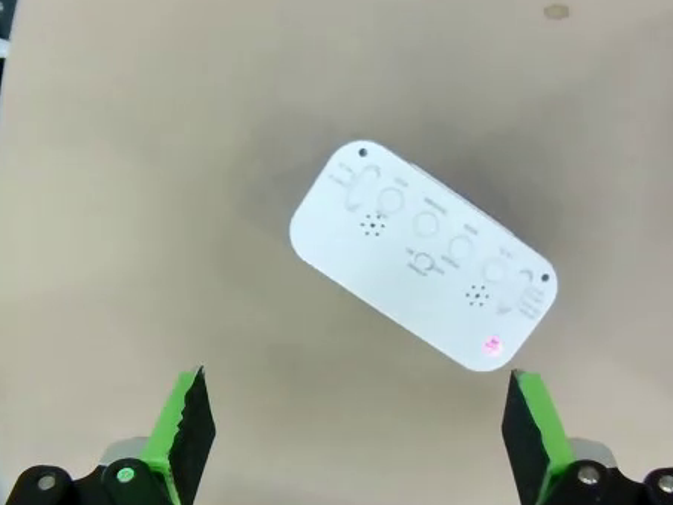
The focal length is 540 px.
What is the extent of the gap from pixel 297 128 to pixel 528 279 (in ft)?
0.502

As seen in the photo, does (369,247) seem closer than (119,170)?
Yes

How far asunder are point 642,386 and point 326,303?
21.7 cm

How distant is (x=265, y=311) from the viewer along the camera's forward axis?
12.90 inches

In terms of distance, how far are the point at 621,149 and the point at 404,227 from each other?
14.7 cm

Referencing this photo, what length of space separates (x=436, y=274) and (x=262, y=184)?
0.382 ft

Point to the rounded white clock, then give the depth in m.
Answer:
(424,250), 0.263 m

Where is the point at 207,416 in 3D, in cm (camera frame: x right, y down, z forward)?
(-3.4, 4.3, 13.5)

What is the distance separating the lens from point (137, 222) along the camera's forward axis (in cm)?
32.7

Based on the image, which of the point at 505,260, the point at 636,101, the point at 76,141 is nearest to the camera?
the point at 505,260

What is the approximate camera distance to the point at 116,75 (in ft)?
1.020

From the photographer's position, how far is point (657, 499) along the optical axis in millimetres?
80

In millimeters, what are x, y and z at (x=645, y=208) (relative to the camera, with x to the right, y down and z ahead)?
(188, -25, 292)

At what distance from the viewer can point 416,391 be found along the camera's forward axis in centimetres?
32.7

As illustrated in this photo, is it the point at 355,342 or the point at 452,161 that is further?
the point at 355,342

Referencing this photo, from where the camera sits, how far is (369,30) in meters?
0.291

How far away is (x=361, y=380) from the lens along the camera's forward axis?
0.329 meters

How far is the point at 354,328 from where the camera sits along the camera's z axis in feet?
1.062
